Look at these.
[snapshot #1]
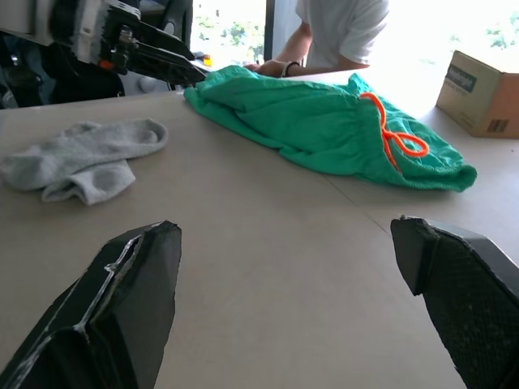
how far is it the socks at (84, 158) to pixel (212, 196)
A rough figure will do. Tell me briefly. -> roughly 157 mm
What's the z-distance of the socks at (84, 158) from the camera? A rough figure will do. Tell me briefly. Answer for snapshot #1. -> 345 mm, roughly.
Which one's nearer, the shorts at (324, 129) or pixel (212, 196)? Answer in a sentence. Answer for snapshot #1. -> Pretty sure it's pixel (212, 196).
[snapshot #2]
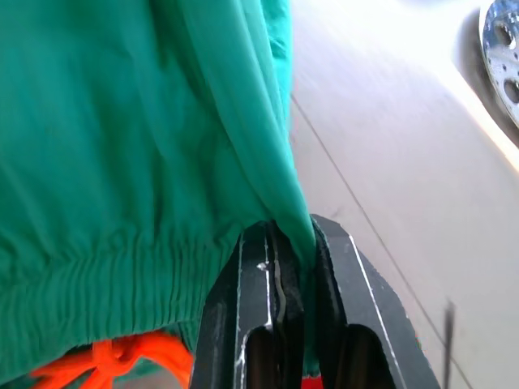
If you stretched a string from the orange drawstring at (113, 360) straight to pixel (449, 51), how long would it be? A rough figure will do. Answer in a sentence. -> I get 345 mm.
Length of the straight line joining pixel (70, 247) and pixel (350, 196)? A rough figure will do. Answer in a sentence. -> The distance is about 158 mm.
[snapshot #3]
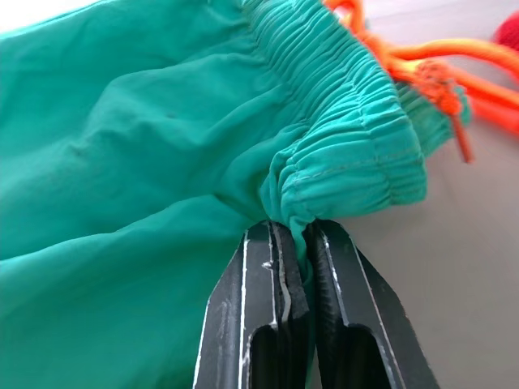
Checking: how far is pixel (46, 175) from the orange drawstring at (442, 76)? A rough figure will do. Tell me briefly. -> approx 124 mm
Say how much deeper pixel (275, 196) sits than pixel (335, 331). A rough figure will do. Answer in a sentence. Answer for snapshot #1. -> Pixel (275, 196) sits 116 mm further back.
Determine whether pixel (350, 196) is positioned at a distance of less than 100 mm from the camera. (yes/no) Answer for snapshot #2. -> No.
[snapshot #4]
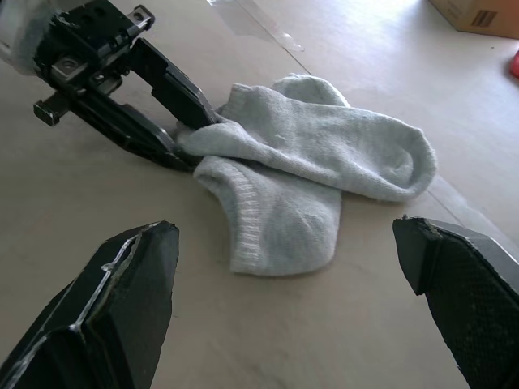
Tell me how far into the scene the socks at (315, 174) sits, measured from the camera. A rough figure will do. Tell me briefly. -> 184 mm, roughly.
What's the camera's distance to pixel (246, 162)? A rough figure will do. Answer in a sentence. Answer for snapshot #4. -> It's about 182 mm away.
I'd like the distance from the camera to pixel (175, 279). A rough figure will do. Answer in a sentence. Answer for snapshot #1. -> Pixel (175, 279) sits about 92 mm away.
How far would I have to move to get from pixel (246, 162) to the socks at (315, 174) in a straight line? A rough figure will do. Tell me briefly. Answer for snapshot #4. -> Looks like 41 mm.
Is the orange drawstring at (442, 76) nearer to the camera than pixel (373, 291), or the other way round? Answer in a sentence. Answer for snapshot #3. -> Pixel (373, 291) is the nearer one.
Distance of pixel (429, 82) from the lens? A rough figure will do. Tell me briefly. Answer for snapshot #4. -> About 284 mm.
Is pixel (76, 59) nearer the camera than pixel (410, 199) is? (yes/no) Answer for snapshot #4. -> Yes.
